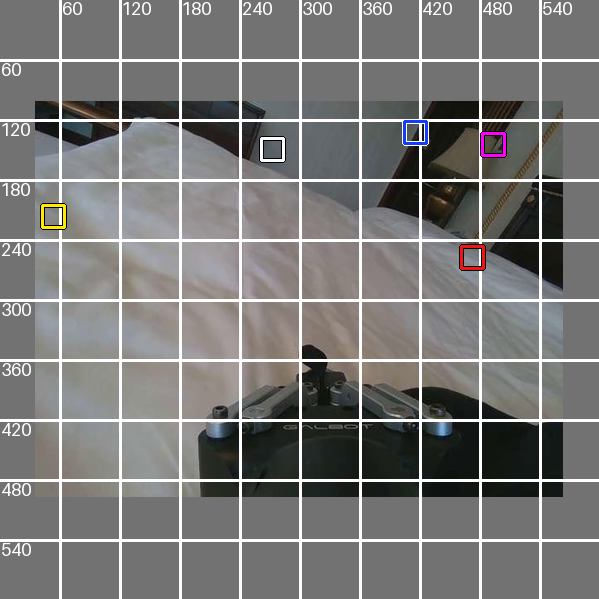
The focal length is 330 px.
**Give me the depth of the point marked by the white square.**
~3.19 m

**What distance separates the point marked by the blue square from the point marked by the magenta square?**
~1.39 m

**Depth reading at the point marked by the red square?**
~1.10 m

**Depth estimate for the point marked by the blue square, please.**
~3.40 m

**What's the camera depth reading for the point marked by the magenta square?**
~2.21 m

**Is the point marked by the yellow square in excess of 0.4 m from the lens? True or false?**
false

